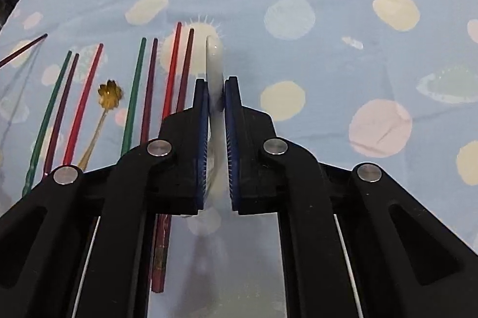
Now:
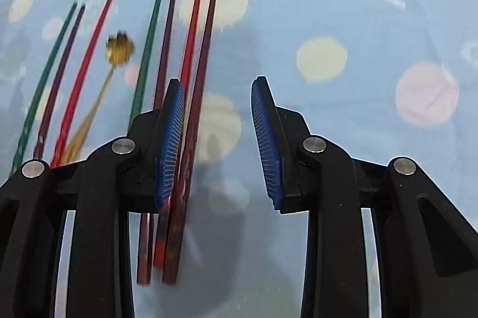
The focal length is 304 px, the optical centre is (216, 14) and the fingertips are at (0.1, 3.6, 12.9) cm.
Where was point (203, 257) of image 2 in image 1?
[188, 270]
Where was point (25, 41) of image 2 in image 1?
[27, 85]
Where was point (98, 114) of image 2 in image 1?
[95, 151]
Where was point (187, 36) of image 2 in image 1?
[167, 82]
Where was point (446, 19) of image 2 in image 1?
[404, 55]
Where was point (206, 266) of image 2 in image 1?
[191, 278]
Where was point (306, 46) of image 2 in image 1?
[269, 90]
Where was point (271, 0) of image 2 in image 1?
[239, 48]
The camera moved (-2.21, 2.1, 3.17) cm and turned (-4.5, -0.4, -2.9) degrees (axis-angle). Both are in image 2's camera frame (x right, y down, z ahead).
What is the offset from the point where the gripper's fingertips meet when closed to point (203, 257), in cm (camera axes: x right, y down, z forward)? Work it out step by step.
In image 1: (188, 270)
Lens distortion: too large to triangulate
Estimated depth ≈ 13.2 cm
Right of the camera ≈ -0.7 cm
Down from the camera ≈ 14.0 cm
Offset = (right, down, depth) − fingertips = (-0.7, 14.0, 13.2) − (0.1, 3.6, 12.9) = (-0.8, 10.4, 0.3) cm
Between the fingers? no
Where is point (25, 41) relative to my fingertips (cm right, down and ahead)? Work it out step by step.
In image 1: (27, 85)
Lens distortion: too large to triangulate
Estimated depth ≈ 28.4 cm
Right of the camera ≈ -21.0 cm
Down from the camera ≈ 3.0 cm
Offset = (right, down, depth) − fingertips = (-21.0, 3.0, 28.4) − (0.1, 3.6, 12.9) = (-21.1, -0.6, 15.5) cm
Between the fingers? no
